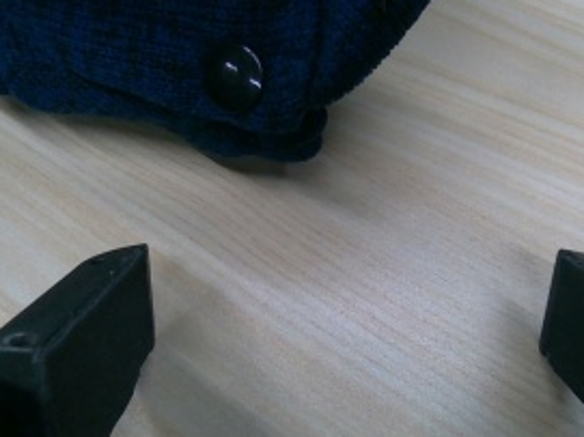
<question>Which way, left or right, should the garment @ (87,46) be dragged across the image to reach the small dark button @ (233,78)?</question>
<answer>right</answer>
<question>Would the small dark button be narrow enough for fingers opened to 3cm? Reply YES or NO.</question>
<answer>YES</answer>
